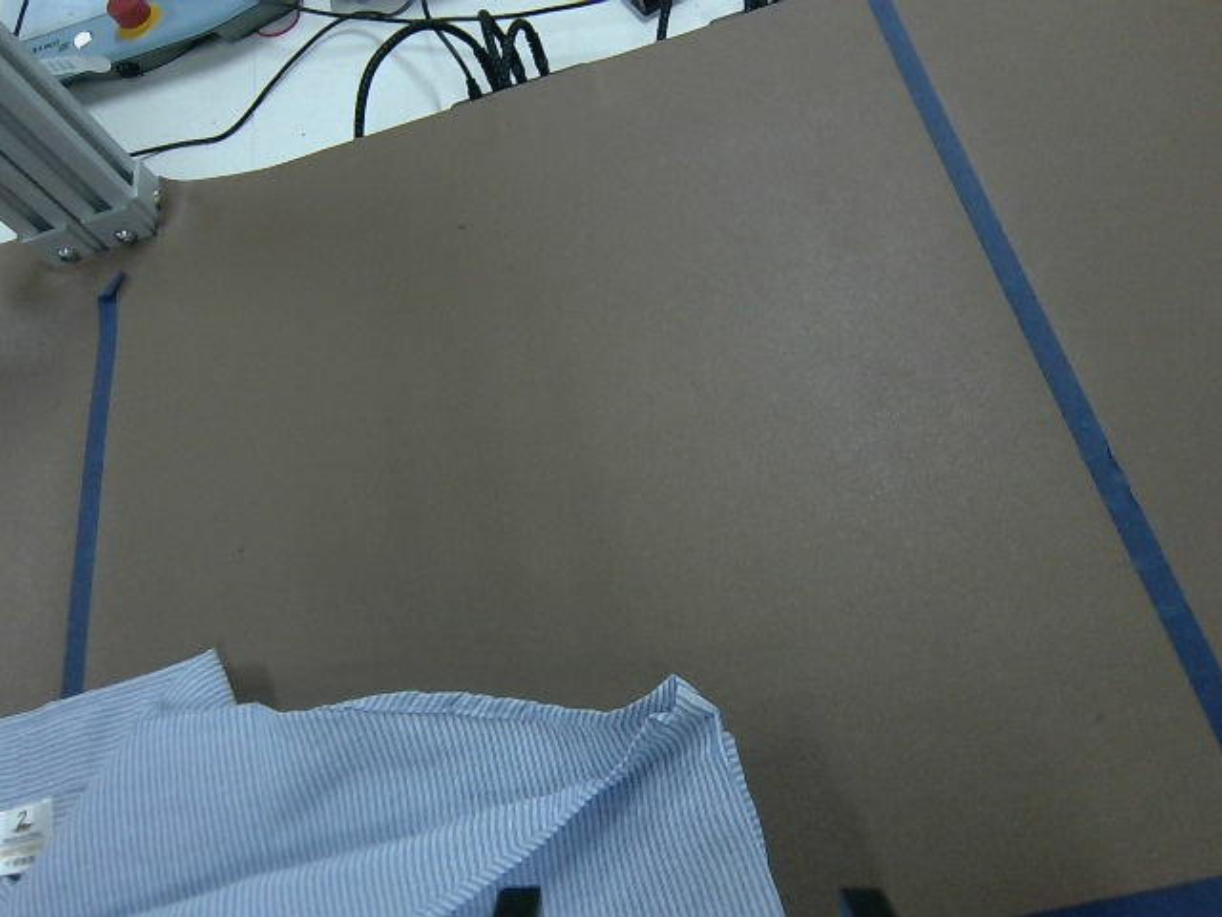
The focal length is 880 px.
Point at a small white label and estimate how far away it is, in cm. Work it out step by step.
Pixel: (27, 822)
Edge pixels: (26, 805), (26, 870)
Size in pixels = 870 - 805 = 65 px
Physical size ≈ 2.3 cm
Distance = focal length * physical size / size in pixels = 880 * 2.3 / 65 = 31.1 cm
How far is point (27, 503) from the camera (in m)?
0.40
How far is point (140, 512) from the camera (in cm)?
38.2
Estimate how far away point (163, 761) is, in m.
0.32
